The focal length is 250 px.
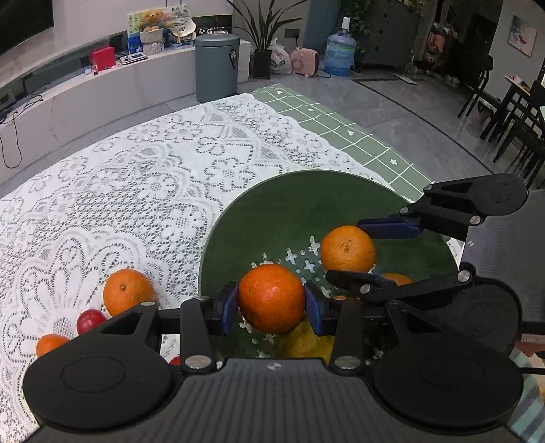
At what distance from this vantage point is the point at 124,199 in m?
0.28

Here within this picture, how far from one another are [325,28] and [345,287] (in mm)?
2567

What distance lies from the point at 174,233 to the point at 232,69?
1.29 metres

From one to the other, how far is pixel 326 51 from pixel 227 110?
2037 millimetres

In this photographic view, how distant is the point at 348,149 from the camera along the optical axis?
0.40m

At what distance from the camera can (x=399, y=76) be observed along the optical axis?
7.966ft

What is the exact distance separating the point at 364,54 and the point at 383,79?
36.0cm

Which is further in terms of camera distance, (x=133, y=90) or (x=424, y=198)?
(x=133, y=90)

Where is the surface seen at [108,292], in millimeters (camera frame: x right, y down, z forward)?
(-136, 53, 172)

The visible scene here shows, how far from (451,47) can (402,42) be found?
222.5 centimetres

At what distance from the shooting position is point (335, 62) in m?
1.86

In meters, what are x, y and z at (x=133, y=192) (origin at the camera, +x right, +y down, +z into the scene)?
(-0.181, -0.045, 0.289)

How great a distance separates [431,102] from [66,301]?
2973 mm

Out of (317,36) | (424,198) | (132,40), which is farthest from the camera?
(317,36)

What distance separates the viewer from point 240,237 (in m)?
0.19

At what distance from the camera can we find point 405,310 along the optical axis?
0.283ft

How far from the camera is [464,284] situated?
0.10 meters

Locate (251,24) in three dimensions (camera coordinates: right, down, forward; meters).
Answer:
(-0.153, -1.407, 1.336)

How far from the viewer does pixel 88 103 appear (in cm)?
96.5

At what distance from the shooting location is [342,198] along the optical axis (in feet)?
0.76

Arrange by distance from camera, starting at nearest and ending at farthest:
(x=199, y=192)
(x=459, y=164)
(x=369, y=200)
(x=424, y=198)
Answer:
1. (x=424, y=198)
2. (x=369, y=200)
3. (x=199, y=192)
4. (x=459, y=164)

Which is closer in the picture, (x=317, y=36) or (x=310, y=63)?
(x=310, y=63)

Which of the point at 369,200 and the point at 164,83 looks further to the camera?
the point at 164,83
